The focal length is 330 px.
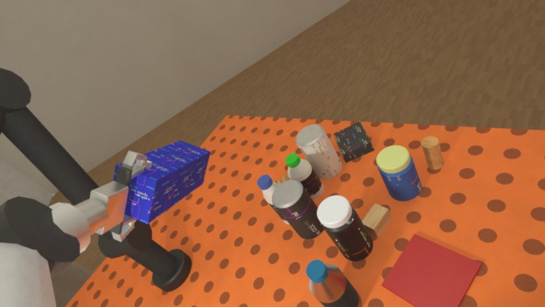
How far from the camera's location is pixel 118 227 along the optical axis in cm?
46.5

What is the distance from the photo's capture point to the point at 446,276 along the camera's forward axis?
498mm

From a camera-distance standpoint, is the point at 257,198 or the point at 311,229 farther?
the point at 257,198

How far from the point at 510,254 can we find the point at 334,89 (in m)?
2.320

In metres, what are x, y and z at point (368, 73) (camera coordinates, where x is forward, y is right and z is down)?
(2.620, 0.764, -0.638)

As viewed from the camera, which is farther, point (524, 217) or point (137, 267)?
point (137, 267)

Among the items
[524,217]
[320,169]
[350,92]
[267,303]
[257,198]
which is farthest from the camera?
[350,92]

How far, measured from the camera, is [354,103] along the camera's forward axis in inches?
96.07

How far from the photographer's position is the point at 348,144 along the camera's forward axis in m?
0.764

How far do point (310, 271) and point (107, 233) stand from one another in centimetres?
42.4

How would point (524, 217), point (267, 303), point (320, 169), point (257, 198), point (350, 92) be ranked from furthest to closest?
point (350, 92), point (257, 198), point (320, 169), point (267, 303), point (524, 217)

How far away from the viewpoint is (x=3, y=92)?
0.531 metres

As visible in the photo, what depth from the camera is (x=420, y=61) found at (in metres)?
2.404

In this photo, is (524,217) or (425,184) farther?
(425,184)

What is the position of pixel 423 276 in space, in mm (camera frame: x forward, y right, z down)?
(514, 237, 193)

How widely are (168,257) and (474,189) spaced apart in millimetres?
642

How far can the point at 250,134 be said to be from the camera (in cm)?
106.1

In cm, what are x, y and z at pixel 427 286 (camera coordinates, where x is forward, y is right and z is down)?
(50.2, 23.7, 20.3)

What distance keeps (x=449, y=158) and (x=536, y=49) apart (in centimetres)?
188.5

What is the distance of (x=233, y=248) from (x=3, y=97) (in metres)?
0.516

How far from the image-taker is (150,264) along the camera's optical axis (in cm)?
72.0

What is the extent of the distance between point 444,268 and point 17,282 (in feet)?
1.739

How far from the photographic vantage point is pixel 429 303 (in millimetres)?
486
